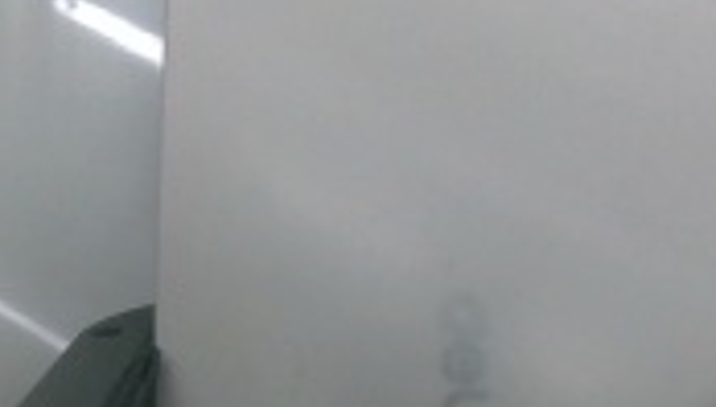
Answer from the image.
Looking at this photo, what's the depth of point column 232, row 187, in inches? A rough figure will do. That's 3 inches.
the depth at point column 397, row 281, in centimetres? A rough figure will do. Its depth is about 9 centimetres.
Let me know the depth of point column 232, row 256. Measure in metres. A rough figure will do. That's 0.09 metres.
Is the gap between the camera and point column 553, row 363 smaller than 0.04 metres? no
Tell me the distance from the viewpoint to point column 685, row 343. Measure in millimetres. Point column 685, row 343 sits about 85 millimetres away.
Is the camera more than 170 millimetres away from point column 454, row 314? no
